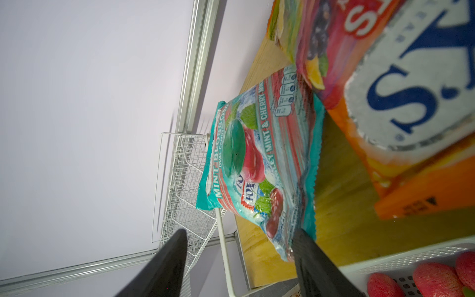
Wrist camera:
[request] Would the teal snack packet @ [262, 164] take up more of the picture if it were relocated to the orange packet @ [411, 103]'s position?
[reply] Yes.
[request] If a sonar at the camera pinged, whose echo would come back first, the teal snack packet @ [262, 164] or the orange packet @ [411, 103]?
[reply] The orange packet.
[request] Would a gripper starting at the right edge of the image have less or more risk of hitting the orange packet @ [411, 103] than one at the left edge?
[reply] More.
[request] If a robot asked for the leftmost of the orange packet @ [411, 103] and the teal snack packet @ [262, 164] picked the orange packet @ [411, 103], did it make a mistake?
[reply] Yes.
